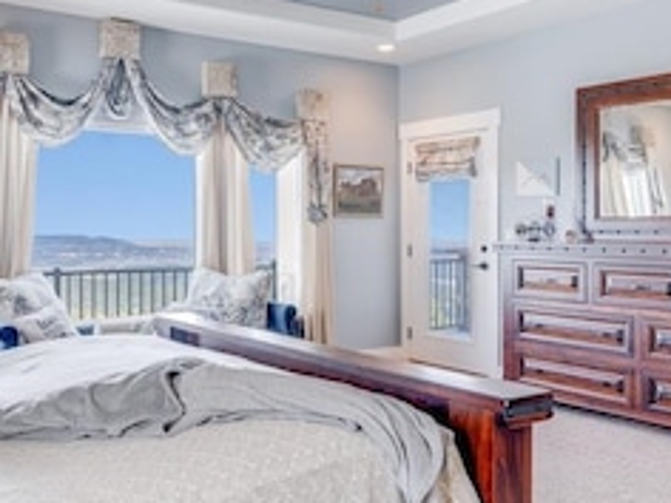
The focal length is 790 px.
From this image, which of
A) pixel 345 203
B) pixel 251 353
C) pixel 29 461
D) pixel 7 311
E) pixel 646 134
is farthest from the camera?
pixel 345 203

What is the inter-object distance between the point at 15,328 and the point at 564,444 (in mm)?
3088

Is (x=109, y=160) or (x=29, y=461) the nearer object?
(x=29, y=461)

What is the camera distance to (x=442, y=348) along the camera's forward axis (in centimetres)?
667

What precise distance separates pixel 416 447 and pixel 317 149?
14.7 feet

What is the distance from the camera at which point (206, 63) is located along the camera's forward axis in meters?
5.76

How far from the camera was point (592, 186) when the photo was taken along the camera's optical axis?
5519 mm

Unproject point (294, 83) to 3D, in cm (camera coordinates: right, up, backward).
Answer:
(-36, 136, -633)

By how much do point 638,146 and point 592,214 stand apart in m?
0.53

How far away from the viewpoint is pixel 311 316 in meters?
6.30

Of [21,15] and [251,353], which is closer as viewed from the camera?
[251,353]

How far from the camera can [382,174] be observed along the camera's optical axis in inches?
271

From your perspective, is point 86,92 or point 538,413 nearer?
point 538,413

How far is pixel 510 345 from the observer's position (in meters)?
5.60

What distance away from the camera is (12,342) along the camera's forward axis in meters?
4.24

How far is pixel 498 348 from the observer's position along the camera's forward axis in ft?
20.3

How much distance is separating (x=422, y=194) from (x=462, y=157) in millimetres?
565

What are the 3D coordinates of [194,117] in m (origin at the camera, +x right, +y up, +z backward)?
(-1.04, 0.98, -5.65)

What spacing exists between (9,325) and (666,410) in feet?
12.3

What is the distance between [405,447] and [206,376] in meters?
0.59

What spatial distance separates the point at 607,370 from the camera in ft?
16.5

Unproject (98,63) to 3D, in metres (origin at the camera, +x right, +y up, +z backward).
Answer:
(-1.64, 1.29, -5.25)

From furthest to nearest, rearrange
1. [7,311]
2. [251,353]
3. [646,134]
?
[646,134] → [7,311] → [251,353]
